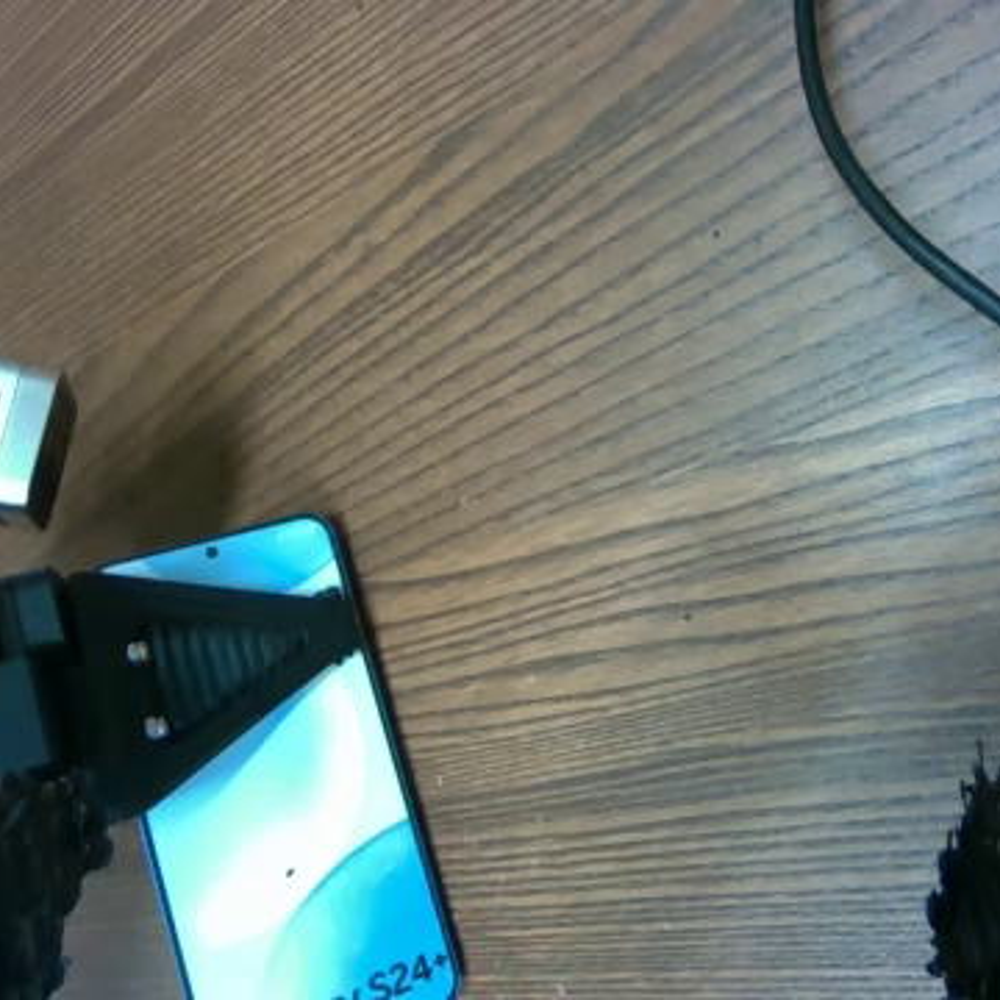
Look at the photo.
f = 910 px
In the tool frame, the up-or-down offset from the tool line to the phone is 139 mm down.
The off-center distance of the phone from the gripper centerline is 73 mm left.
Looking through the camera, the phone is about 276 mm away.
